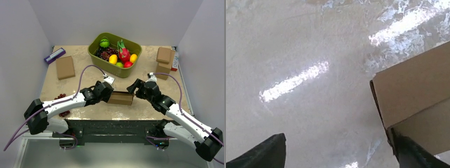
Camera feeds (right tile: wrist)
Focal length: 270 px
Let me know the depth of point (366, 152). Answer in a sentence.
Measured from the camera, point (366, 152) is 24.6 centimeters away.

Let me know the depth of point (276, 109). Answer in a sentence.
Measured from the camera, point (276, 109) is 26.2 centimeters away.

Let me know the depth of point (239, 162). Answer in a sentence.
Measured from the camera, point (239, 162) is 10.4 centimeters away.

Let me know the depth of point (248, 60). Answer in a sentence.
Measured from the camera, point (248, 60) is 26.6 centimeters away.

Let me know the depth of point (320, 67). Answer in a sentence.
Measured from the camera, point (320, 67) is 25.2 centimeters away.

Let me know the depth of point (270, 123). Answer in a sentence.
Measured from the camera, point (270, 123) is 26.4 centimeters away.

